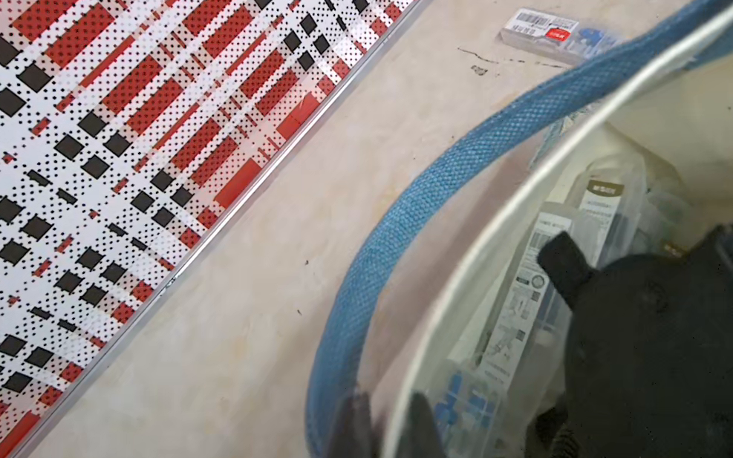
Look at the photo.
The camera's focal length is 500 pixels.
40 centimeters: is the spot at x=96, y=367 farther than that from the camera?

Yes

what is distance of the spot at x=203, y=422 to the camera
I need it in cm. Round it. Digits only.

49

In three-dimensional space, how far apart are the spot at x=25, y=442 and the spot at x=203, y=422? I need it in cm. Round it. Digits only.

27

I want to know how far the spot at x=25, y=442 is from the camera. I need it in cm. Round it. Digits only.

62

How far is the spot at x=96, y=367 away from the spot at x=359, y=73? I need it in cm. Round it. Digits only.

45

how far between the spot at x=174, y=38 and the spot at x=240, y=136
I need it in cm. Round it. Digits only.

14

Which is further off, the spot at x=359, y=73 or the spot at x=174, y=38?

spot at x=359, y=73

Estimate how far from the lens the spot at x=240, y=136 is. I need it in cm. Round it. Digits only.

64

